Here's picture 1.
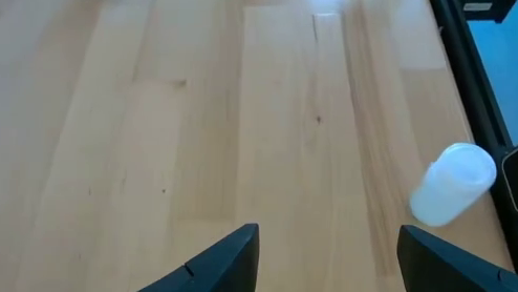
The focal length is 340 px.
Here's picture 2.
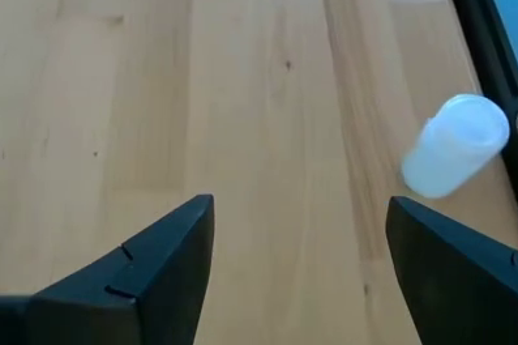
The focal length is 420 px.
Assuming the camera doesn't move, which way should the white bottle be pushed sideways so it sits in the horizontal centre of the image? Left.
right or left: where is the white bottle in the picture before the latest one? Right.
